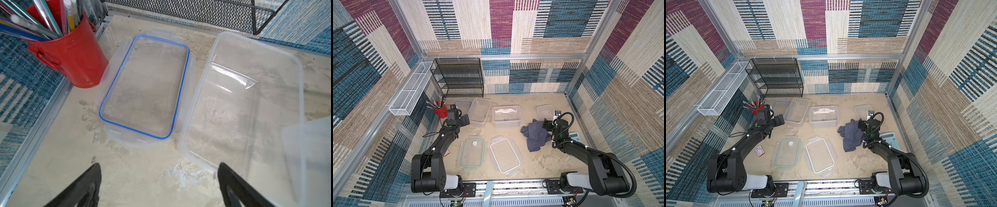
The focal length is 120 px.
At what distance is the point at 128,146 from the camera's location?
22.0cm

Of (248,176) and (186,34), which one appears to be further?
(186,34)

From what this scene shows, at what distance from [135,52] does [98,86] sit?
121 millimetres

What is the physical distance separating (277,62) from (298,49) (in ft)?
0.394

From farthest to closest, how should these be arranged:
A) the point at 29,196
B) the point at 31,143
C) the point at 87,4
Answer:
1. the point at 87,4
2. the point at 31,143
3. the point at 29,196

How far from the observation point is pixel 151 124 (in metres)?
0.237

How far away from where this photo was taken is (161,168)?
0.695 ft

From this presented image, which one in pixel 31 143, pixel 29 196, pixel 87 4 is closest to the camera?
pixel 29 196

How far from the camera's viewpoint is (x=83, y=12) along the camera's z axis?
0.172 meters

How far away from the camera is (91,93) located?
25.4 centimetres

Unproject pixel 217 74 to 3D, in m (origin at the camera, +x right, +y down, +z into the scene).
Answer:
(0.122, -0.064, 0.290)

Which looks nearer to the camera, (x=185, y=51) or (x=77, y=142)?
(x=77, y=142)

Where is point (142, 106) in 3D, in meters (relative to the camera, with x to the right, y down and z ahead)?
(-0.050, 0.006, 0.249)

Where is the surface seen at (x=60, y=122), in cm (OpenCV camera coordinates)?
(-21.0, 3.5, 22.9)

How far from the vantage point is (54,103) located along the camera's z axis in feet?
0.866

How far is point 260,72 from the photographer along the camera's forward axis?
29.8cm

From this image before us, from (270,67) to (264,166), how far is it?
221 millimetres

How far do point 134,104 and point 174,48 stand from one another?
0.577 feet

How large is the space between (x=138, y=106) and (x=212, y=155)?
0.551ft

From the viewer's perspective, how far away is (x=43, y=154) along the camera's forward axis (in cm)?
20.5

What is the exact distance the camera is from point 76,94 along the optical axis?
252 millimetres

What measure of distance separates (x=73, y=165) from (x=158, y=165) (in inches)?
5.83

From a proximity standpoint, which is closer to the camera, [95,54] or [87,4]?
[95,54]
